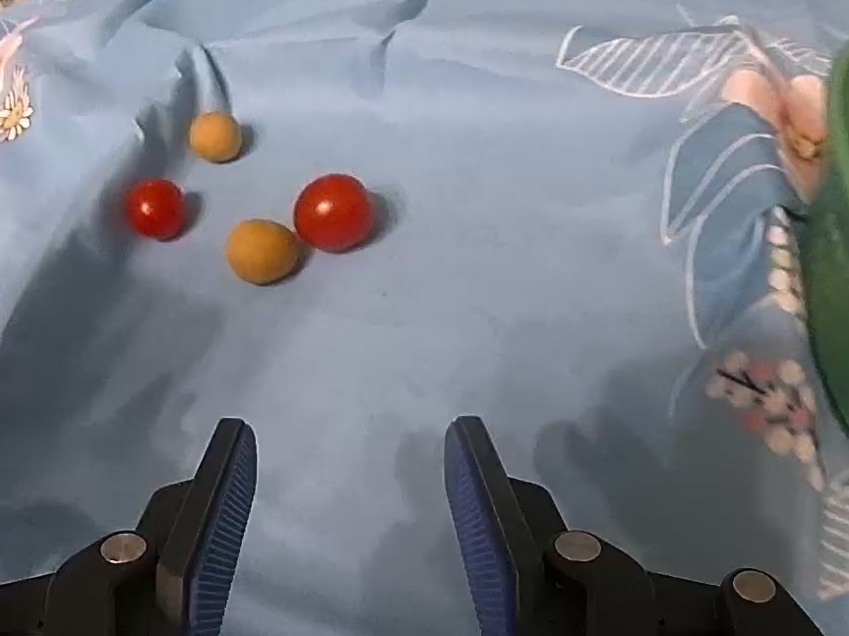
- Using clock directions with 12 straight ahead, is the light blue floral cloth at pixel [568, 45] nearer 3 o'clock or 9 o'clock for someone in front of the camera facing it?
= 9 o'clock
- Would a small pan to the left move the light blue floral cloth at pixel [568, 45] closer to the edge of the picture?
= yes
